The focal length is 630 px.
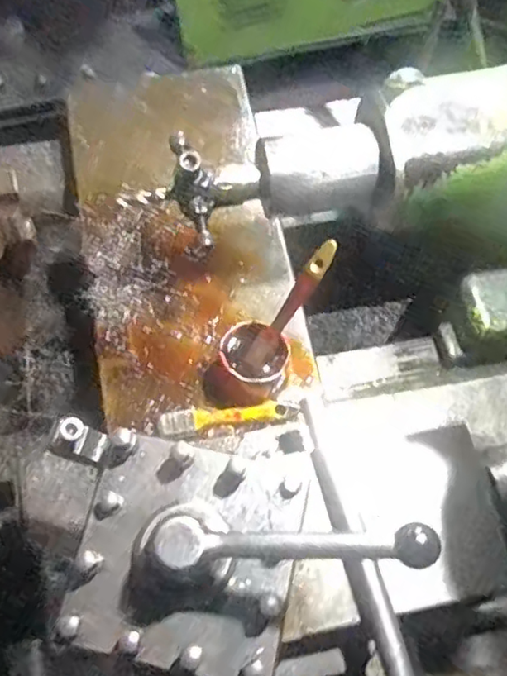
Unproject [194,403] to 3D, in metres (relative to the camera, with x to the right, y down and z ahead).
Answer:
(-0.057, 0.064, 0.602)

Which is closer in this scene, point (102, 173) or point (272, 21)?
point (102, 173)

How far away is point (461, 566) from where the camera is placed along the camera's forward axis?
501 mm

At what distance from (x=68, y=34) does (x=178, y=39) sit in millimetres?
320

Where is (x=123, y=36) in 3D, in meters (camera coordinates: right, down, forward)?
(-0.310, -0.717, 1.521)

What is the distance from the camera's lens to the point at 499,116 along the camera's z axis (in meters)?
0.516

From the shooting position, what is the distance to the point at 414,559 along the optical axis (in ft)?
1.025

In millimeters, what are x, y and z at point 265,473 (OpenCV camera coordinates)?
(8, 92, 417)

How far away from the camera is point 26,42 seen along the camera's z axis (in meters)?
1.550

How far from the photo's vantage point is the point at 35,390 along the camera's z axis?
755 mm

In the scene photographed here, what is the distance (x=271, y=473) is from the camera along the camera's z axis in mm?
418

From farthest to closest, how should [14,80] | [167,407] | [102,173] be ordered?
[14,80], [102,173], [167,407]

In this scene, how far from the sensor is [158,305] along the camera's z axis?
64.1 centimetres

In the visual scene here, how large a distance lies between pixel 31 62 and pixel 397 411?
1354 mm

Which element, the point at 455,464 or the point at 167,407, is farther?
the point at 167,407

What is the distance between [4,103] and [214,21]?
0.530m

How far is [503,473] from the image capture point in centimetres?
51.9

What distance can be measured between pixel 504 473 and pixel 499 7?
1469 mm

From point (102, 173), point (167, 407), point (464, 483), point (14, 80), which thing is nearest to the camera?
point (464, 483)

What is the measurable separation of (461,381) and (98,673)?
1.530 ft

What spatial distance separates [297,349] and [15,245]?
0.909ft

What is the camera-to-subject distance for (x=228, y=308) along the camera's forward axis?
0.646 m
